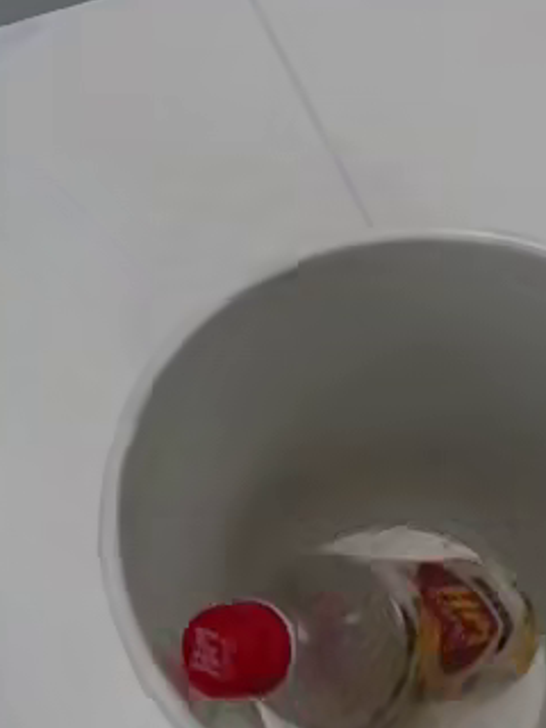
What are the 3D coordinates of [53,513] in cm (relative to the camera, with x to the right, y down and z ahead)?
(-12.9, 8.8, 51.9)

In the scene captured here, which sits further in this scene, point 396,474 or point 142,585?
point 396,474

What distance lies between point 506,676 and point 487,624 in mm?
32

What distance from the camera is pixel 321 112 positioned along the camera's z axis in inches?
26.18

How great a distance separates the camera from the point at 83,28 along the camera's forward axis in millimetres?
735

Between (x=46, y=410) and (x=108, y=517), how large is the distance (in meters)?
0.297

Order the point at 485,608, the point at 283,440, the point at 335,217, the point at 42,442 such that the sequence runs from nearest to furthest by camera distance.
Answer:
1. the point at 283,440
2. the point at 485,608
3. the point at 42,442
4. the point at 335,217

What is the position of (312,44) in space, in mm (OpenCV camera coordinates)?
(30, -240, 702)

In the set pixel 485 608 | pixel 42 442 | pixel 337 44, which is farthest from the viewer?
pixel 337 44

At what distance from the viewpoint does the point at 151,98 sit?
0.687 m

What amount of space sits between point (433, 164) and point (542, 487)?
0.964 feet

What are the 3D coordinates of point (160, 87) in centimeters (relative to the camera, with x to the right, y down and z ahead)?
(-8.5, -20.6, 69.2)

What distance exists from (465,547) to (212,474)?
6.99 inches

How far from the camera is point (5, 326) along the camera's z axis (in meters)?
0.592

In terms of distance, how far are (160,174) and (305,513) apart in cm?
30.0

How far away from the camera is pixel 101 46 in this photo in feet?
2.368

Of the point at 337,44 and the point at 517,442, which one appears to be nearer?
the point at 517,442

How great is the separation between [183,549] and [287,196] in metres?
0.339

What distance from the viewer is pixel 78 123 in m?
0.681

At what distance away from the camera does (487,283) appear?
0.334 m

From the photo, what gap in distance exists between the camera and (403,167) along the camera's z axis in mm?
633

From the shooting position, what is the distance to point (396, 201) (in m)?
0.618
